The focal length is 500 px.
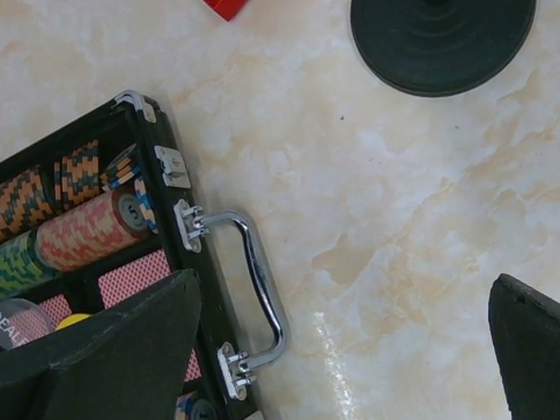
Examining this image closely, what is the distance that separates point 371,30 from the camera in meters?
0.30

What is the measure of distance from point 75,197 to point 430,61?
254mm

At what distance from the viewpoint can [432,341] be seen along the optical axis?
290 mm

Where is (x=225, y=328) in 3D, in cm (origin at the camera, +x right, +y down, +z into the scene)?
(-3.4, 7.6, 32.6)

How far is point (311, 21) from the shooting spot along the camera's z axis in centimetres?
33.7

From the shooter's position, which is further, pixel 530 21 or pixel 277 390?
pixel 277 390

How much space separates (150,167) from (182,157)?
0.082 ft

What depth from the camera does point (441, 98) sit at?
0.974ft

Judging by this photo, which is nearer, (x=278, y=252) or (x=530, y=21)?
(x=530, y=21)

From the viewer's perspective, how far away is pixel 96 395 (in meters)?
0.09

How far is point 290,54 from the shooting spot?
34.1 centimetres

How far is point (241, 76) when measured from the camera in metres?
0.36

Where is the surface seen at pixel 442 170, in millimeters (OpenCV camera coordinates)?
(99, -24, 294)

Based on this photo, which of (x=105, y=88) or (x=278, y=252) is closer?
(x=278, y=252)

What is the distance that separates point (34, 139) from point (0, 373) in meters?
0.39

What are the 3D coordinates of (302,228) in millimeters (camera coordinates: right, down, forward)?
(16, 12, 330)

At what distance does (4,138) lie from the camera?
44.8cm

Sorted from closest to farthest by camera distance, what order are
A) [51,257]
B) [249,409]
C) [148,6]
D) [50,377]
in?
[50,377] < [249,409] < [51,257] < [148,6]

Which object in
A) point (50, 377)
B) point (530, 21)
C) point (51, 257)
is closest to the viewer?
point (50, 377)

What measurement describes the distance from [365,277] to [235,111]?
0.15m

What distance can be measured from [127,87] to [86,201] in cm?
9.5

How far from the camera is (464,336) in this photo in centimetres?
28.2

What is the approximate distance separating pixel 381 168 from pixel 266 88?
0.326 ft
